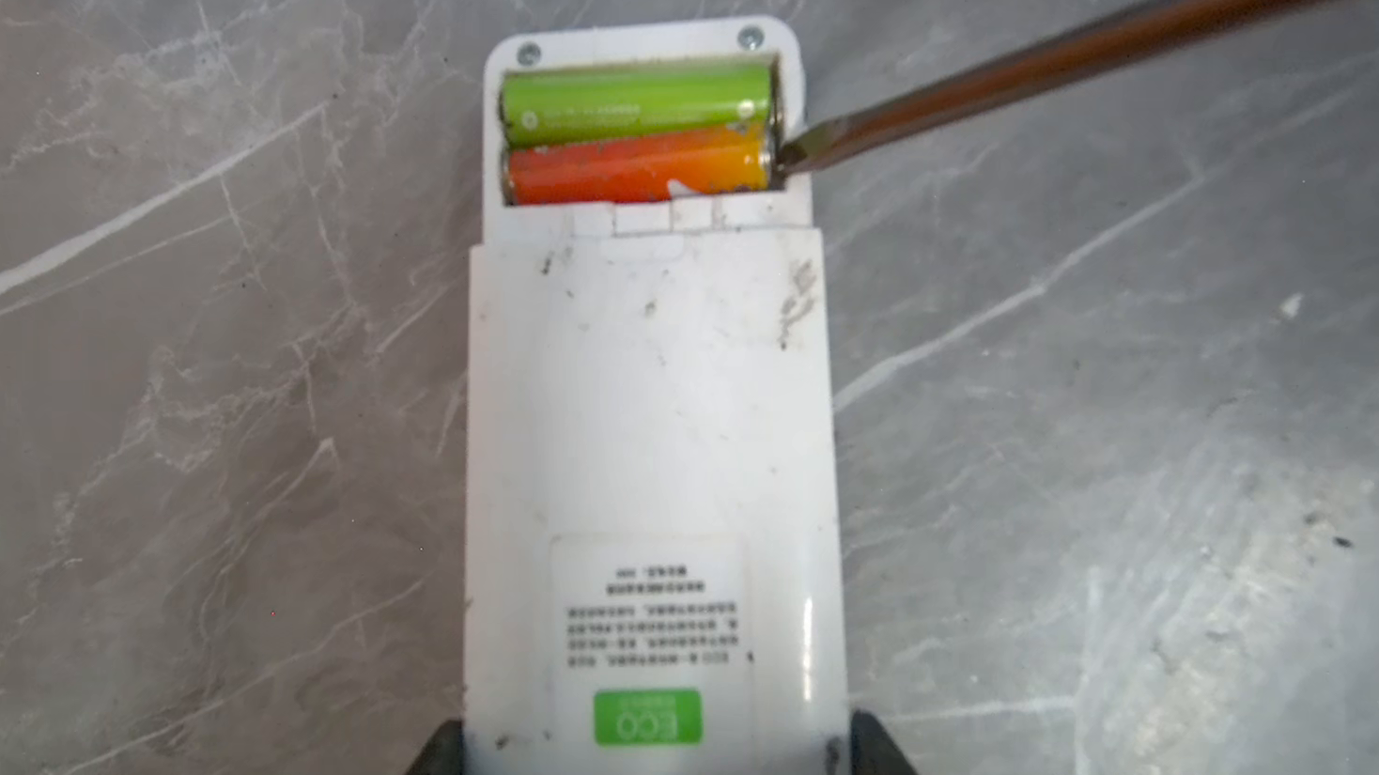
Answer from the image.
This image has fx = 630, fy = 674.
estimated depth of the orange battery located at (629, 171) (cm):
10
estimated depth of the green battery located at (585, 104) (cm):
10
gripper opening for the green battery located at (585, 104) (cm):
1
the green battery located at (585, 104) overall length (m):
0.04
